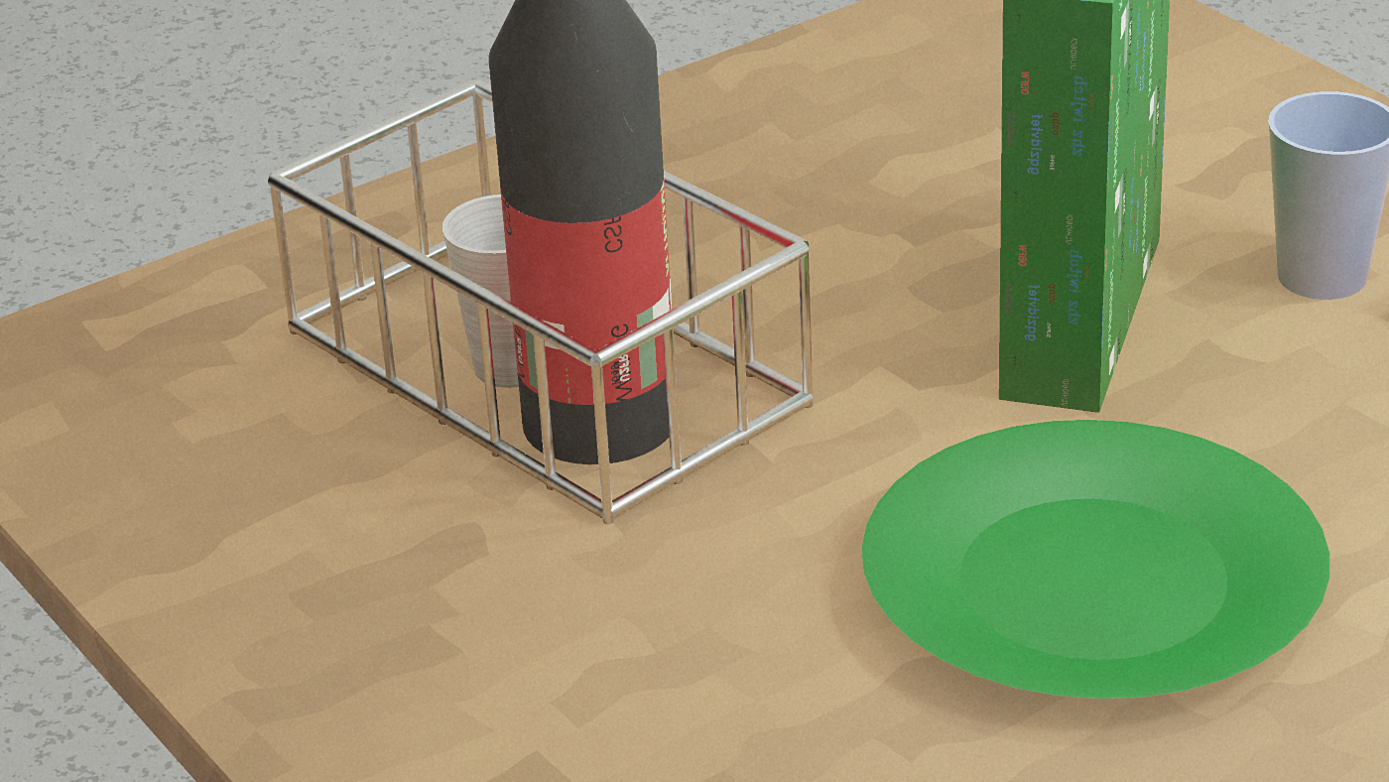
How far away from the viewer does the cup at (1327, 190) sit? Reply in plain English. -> 178 cm from the camera.
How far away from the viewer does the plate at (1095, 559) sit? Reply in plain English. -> 162 cm from the camera.
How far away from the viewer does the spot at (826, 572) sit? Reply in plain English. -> 163 cm from the camera.
